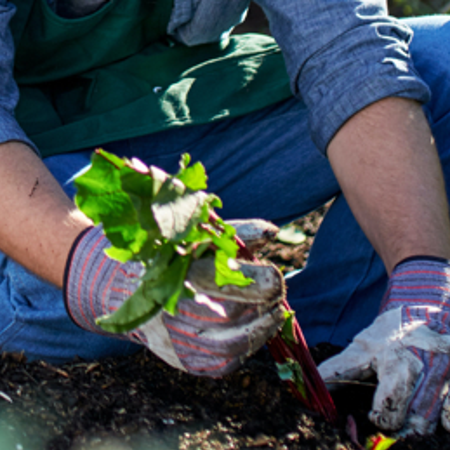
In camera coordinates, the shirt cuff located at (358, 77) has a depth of 1056 millimetres.
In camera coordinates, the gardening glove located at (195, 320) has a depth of 842 millimetres.
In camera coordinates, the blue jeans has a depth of 1279 millimetres.
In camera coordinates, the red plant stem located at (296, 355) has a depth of 926 millimetres.
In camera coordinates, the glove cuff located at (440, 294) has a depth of 989 millimetres.
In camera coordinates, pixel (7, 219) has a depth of 973 millimetres.
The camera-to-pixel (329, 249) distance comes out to 1309 millimetres.
